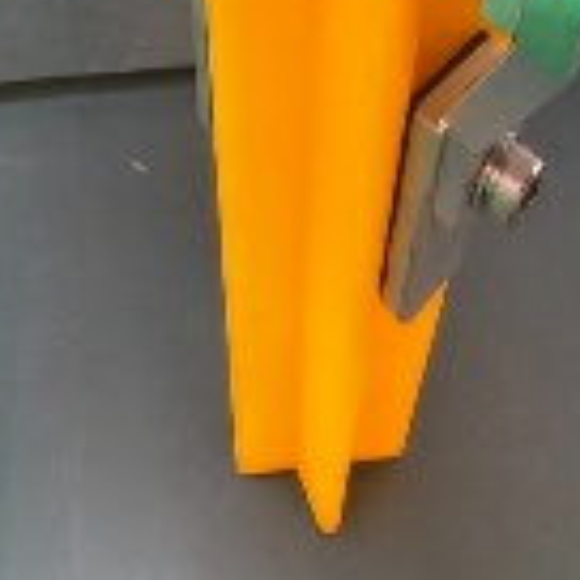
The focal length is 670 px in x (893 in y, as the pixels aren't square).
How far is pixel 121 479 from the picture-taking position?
0.686 feet

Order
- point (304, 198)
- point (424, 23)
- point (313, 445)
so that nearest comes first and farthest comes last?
1. point (424, 23)
2. point (304, 198)
3. point (313, 445)

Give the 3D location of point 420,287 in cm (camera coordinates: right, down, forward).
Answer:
(2.7, 0.0, 13.7)

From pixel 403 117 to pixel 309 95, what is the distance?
1.7 cm

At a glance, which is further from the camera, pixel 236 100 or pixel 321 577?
pixel 321 577

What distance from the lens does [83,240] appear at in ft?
0.82

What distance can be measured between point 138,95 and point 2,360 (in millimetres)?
107

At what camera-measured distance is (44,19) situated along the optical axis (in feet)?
0.90

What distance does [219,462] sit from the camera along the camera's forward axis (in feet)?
0.70

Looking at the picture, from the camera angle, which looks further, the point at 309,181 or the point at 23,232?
the point at 23,232

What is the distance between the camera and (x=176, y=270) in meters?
0.25

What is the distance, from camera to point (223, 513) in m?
0.21

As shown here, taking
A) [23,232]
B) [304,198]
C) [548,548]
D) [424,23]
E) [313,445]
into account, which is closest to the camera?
[424,23]

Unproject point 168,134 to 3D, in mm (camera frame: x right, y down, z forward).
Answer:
(-51, -48, 278)

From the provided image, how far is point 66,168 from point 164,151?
0.04 m

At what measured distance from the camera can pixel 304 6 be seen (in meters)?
0.11

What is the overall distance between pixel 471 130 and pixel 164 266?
6.16 inches

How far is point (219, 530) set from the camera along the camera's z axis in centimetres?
20.3

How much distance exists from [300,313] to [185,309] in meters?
0.09

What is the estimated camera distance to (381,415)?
0.612 feet

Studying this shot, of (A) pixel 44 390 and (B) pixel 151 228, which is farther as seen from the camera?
(B) pixel 151 228

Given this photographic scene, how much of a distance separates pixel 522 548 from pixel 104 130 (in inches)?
7.82

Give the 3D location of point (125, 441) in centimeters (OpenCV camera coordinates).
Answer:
(-5.3, 3.7, 21.5)
